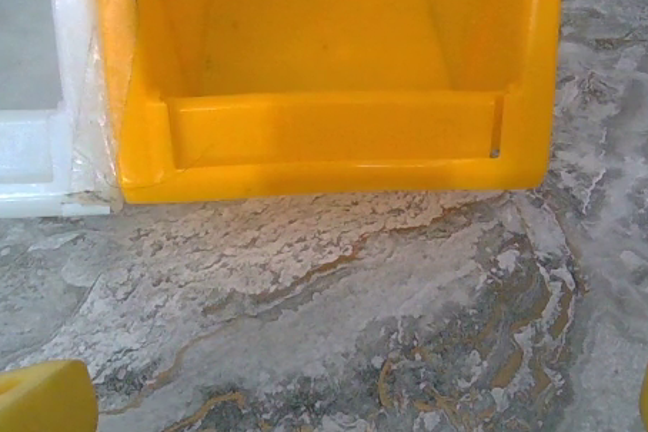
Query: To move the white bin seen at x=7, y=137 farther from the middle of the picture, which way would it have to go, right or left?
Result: left
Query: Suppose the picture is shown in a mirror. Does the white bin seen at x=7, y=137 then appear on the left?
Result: no
